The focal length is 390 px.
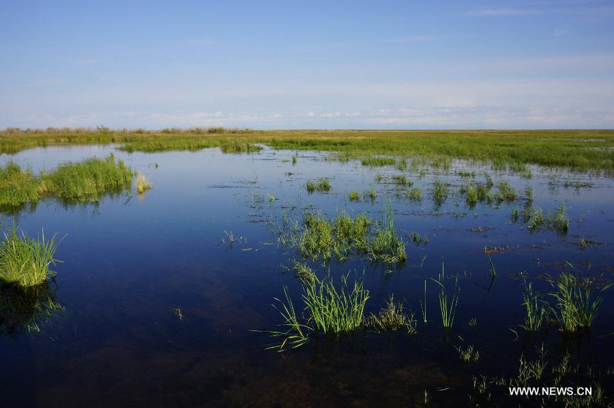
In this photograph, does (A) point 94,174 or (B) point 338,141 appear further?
(B) point 338,141

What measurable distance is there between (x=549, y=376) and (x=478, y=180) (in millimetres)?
16228

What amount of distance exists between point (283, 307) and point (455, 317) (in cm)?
291

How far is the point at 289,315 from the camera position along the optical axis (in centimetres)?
604

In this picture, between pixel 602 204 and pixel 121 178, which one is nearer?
pixel 602 204

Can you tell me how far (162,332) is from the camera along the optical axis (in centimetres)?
609

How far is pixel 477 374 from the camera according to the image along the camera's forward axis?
4988 millimetres

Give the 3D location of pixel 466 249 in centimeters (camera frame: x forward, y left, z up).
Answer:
(974, -402, -115)

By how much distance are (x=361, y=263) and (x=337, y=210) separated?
4.27 m

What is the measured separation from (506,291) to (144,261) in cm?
791

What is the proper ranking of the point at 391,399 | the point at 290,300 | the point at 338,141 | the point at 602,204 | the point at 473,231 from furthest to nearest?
1. the point at 338,141
2. the point at 602,204
3. the point at 473,231
4. the point at 290,300
5. the point at 391,399

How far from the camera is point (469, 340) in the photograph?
5738 mm

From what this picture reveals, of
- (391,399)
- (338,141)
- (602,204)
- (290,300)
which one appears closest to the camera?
(391,399)

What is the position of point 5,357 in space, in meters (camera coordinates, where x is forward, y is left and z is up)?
(5.37, 4.18, -2.14)

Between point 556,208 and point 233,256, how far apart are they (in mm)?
11713

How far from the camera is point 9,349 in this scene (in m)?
5.57

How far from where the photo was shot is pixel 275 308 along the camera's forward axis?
678 centimetres

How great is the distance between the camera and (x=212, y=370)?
5.13 m

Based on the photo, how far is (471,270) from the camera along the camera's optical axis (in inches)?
330

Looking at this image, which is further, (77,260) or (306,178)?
(306,178)

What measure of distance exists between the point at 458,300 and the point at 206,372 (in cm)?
452

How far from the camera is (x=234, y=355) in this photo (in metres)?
5.46

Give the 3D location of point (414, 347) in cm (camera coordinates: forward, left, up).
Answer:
(559, -155, -207)
